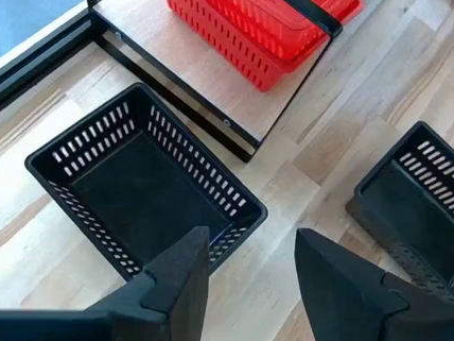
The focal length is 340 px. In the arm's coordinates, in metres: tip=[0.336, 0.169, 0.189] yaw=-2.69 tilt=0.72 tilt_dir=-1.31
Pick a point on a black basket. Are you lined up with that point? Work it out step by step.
Black basket: at (140, 192)
Going straight down, the gripper lands at: (200, 288)
Offset right in the image ≈ -0.059 m
Offset up in the image ≈ 0.083 m
Image right, in the arm's axes = (cos(yaw), sin(yaw)) = (cos(-2.69), sin(-2.69)) = (-0.900, -0.436)
Image up, in the arm's axes = (-sin(yaw), cos(yaw)) = (0.436, -0.900)
Move = offset right · image right + offset up · image up = -0.059 · (-0.900, -0.436) + 0.083 · (0.436, -0.900) = (0.089, -0.049) m
New position = tip + move = (0.336, 0.169) + (0.089, -0.049) = (0.425, 0.120) m
Length of the move = √(0.089² + (-0.049)²) = 0.102 m
Lined up (within 0.02 m)? 0.102 ≥ 0.02, so no
